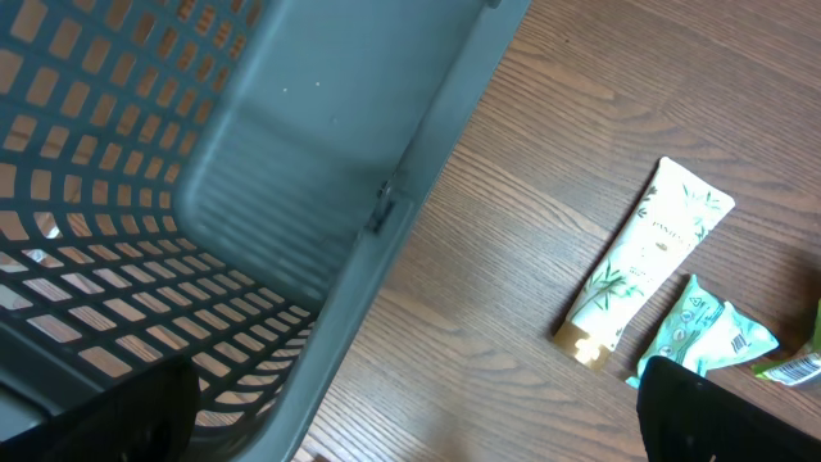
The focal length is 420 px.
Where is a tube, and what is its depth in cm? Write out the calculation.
Location: (683, 207)
Opposite edges: (583, 363), (699, 178)
Apparent size = sqrt((699 - 583)^2 + (363 - 178)^2) = 218 px
Real size: about 20.8 cm
Distance = focal length * real size / apparent size = 420 * 20.8 / 218 = 40.1 cm
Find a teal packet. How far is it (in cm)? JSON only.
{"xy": [708, 338], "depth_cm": 35.8}
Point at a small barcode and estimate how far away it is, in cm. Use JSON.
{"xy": [739, 342], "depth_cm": 36.1}
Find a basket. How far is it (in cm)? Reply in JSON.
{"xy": [232, 128], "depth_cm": 43.6}
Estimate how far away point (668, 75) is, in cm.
41.3
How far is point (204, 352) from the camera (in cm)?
26.8
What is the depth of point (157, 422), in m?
0.076
